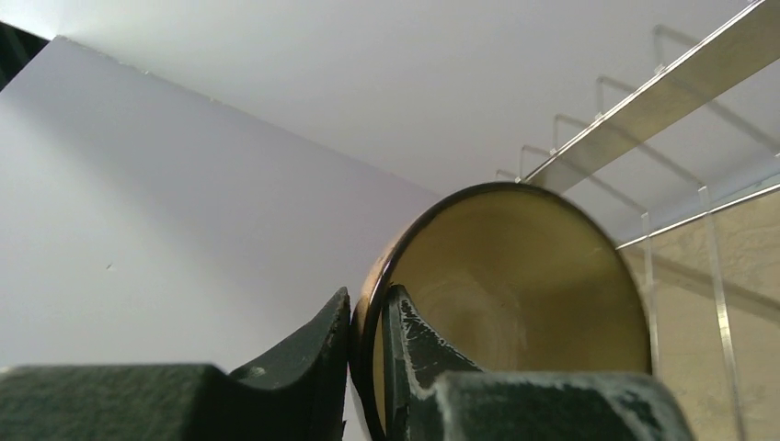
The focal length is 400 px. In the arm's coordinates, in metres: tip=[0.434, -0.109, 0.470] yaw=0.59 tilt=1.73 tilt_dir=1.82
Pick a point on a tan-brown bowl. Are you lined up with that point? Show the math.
Tan-brown bowl: at (508, 265)
Where the gripper would land if it went straight down: (563, 364)
Offset right in the image ~ 0.022 m (measured parallel to the ground, though from here the point appears left of the landing spot)
Offset up in the image ~ 0.020 m
Image right, in the arm's axes = (cos(yaw), sin(yaw)) = (cos(0.59), sin(0.59)) = (0.831, 0.556)
Image up, in the arm's axes = (-sin(yaw), cos(yaw)) = (-0.556, 0.831)
Move = offset right * image right + offset up * image up = 0.022 * (0.831, 0.556) + 0.020 * (-0.556, 0.831) = (0.007, 0.029) m
Target = tip + move = (0.434, -0.109) + (0.007, 0.029) = (0.441, -0.080) m
Distance to move = sqrt(0.007**2 + 0.029**2) = 0.030 m
Lined up (within 0.02 m)? 0.030 >= 0.02, so no
